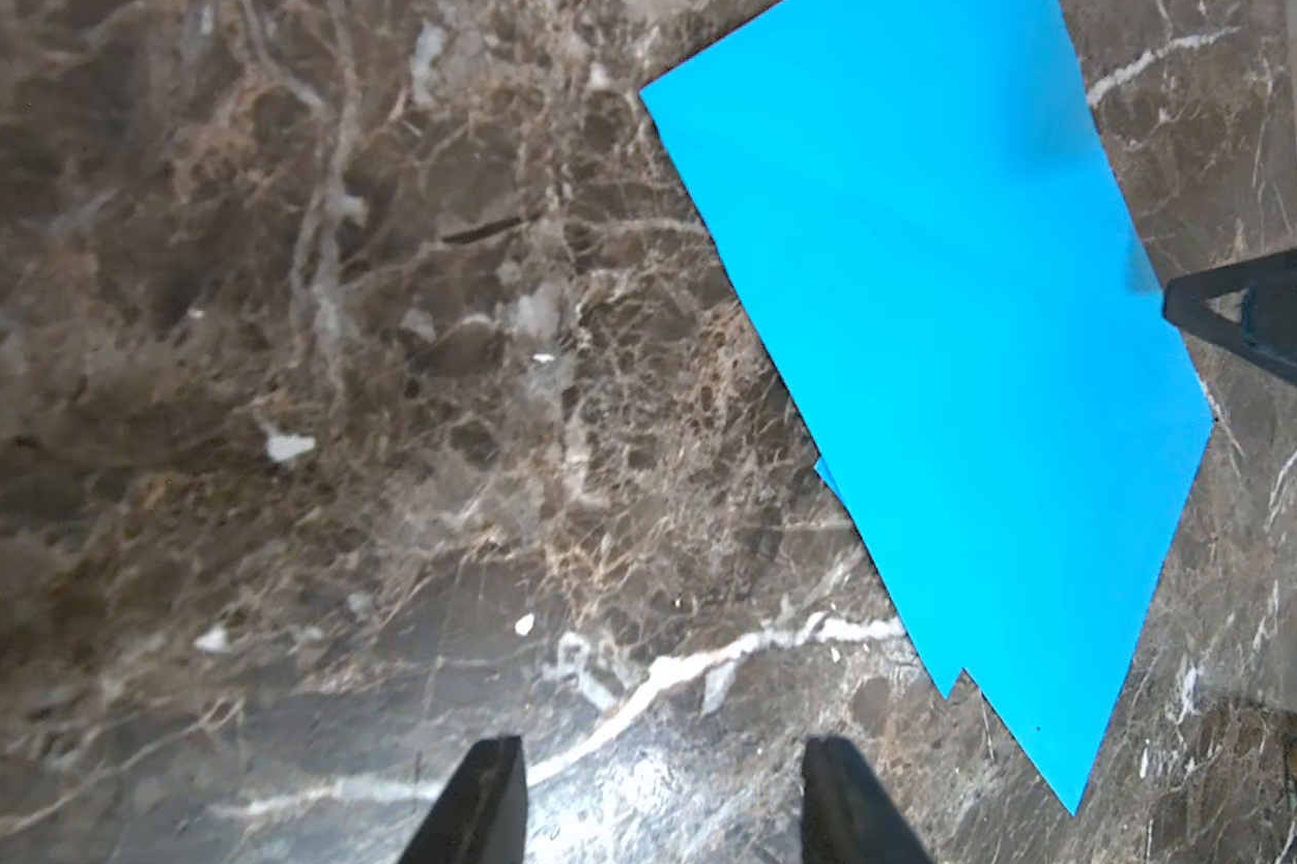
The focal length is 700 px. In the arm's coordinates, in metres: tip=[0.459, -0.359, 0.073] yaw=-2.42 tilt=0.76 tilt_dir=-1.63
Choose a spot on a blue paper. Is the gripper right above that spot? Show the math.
Blue paper: at (880, 133)
Where the gripper would land: (507, 652)
Offset right in the image ≈ 0.113 m
Offset up in the image ≈ 0.123 m
Image right, in the arm's axes = (cos(yaw), sin(yaw)) = (cos(-2.42), sin(-2.42)) = (-0.751, -0.661)
Image up, in the arm's axes = (-sin(yaw), cos(yaw)) = (0.661, -0.751)
Move = offset right × image right + offset up × image up = 0.113 × (-0.751, -0.661) + 0.123 × (0.661, -0.751) = (-0.004, -0.167) m
Target = tip + move = (0.459, -0.359) + (-0.004, -0.167) = (0.455, -0.526) m
Distance to move = √((-0.004)² + (-0.167)²) = 0.167 m
Lined up (within 0.02 m)? 0.167 ≥ 0.02, so no
